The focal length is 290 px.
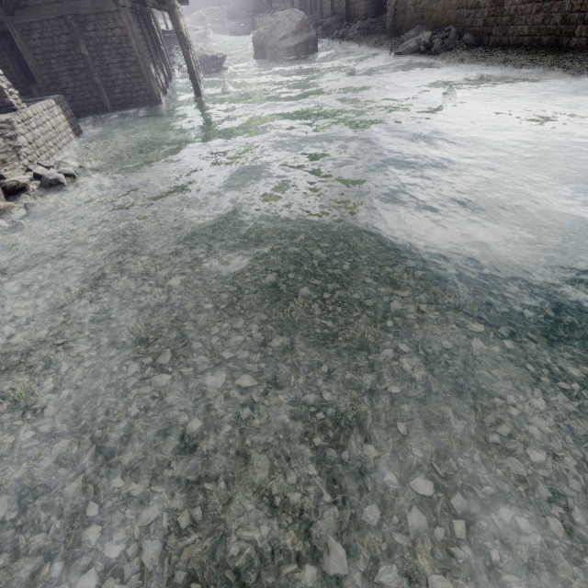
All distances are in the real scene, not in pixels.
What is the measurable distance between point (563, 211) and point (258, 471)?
818 cm

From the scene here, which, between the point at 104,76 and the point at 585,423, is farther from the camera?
the point at 104,76

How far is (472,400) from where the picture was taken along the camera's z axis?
369 centimetres

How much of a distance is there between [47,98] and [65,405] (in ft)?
45.2

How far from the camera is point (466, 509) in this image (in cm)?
289

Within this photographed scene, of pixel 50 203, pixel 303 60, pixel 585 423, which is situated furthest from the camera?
pixel 303 60

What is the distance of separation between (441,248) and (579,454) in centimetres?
392

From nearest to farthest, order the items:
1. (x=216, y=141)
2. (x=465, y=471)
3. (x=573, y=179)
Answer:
(x=465, y=471)
(x=573, y=179)
(x=216, y=141)

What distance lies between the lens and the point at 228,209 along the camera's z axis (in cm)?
787

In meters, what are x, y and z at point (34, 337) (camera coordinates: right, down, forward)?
(-4.24, 0.71, 4.80)

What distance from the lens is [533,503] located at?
2910mm

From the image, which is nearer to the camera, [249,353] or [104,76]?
[249,353]

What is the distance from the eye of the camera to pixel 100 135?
1349cm

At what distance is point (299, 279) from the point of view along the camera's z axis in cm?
562

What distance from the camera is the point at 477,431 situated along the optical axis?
3.43 meters

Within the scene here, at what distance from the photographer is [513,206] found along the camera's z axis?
22.6 ft

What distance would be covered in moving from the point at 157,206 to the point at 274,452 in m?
7.36

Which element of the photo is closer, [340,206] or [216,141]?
[340,206]

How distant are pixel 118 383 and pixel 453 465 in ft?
14.2

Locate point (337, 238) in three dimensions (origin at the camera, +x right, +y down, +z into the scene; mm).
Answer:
(975, -1241, 6566)

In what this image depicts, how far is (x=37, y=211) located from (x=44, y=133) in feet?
16.7

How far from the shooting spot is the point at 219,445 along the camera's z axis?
11.4ft

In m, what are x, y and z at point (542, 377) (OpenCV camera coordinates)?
(3.25, 1.09, 3.84)
